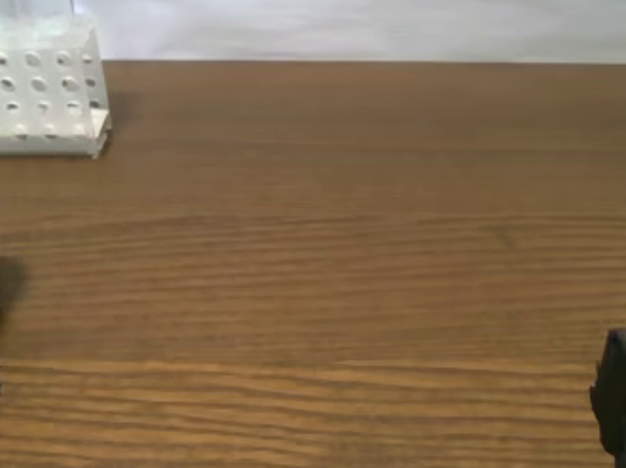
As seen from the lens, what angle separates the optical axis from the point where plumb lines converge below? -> 51°
